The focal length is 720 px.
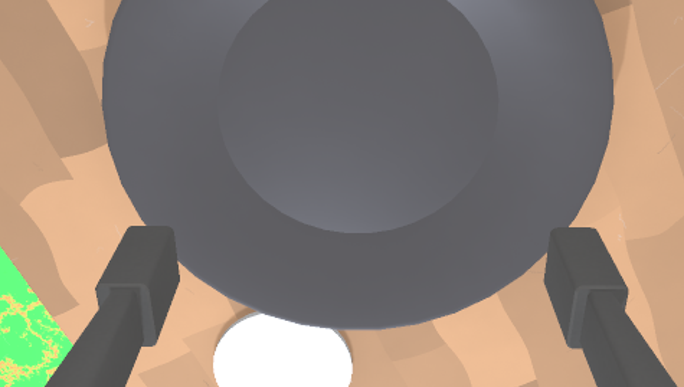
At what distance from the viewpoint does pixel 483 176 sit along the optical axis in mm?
407

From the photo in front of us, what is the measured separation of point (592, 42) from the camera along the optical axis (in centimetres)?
35.4

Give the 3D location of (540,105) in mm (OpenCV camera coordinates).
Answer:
(106, -47, 381)

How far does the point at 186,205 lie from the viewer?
16.08 inches

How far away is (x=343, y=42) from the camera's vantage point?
37.4 cm

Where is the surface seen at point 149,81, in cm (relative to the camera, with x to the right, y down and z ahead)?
(-10.0, -5.8, 37.4)

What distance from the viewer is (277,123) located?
396mm

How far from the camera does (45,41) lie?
0.381 m

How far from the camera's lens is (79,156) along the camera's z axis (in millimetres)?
412

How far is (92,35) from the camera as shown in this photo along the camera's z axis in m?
0.379

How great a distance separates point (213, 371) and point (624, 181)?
283mm
